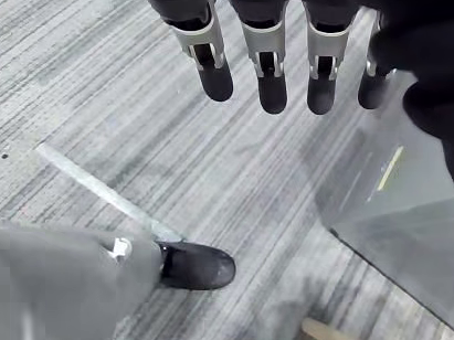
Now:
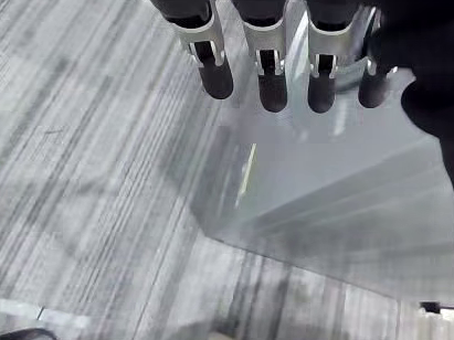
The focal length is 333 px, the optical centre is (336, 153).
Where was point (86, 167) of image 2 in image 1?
[246, 133]
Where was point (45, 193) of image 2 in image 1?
[211, 145]
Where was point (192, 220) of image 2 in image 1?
[314, 207]
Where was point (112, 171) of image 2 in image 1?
[263, 143]
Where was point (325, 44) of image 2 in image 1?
on the gripper
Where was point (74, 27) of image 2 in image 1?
hidden
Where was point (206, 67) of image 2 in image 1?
on the gripper
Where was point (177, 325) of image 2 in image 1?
[280, 298]
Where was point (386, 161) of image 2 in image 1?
out of view
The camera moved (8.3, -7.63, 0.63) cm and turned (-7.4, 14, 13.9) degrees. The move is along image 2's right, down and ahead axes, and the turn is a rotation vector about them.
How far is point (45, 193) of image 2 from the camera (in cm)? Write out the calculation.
Same point in image 1: (211, 145)
Lens distortion: small
Without the rotation = (211, 145) rotated by (7.4, -14, -13.9) degrees = (103, 143)
Disparity in x = 103 - 45 = 58 px
Pixels from centre = 103 - 336 = -233 px
Depth = (focal length · move right - pixels from centre · move ahead) / disparity = (333 · 8.3 - (-233) · 0.63) / 58 = (2763.9 - (-146.79)) / 58 = 2910.69 / 58 = 50.2 cm
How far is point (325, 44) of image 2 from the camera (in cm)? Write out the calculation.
Same point in image 1: it moves with the camera, so can't triangulate
Depth by eye ≈ 12.5 cm
